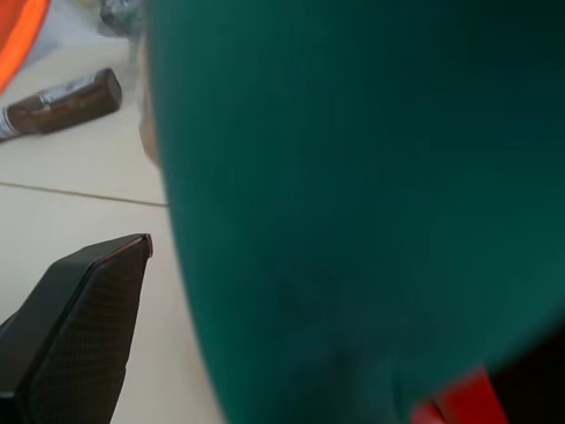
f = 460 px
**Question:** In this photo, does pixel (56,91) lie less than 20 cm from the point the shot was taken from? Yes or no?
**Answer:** No.

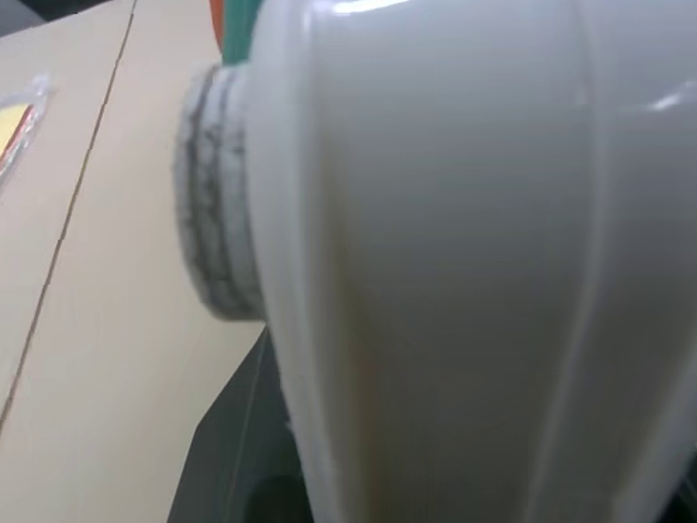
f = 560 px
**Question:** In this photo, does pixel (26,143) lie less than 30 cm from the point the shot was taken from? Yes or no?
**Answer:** No.

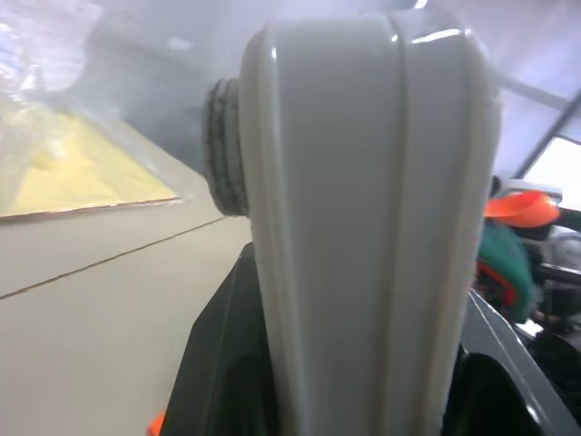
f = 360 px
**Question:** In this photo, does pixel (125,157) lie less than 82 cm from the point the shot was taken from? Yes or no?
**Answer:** Yes.

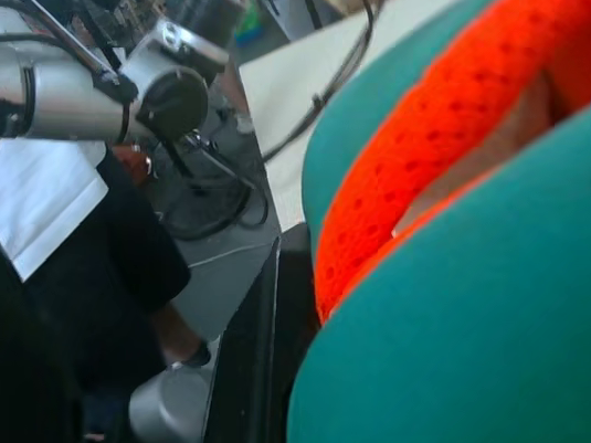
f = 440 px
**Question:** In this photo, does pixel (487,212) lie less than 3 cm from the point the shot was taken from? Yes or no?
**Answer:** No.

